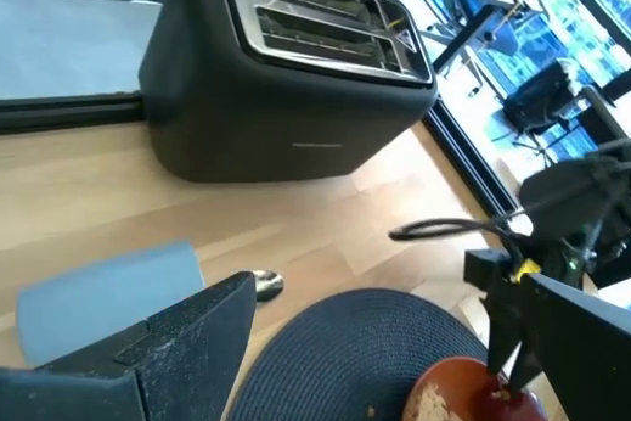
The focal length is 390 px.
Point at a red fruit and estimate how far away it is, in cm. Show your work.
Pixel: (511, 414)
Opposite edges: (475, 406), (541, 406)
Apparent size = 541 - 475 = 66 px
Physical size ≈ 6.7 cm
Depth = focal length * physical size / apparent size = 390 * 6.7 / 66 = 39.6 cm
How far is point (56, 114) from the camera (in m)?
0.332
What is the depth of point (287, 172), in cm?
41.4
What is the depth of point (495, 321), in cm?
41.5
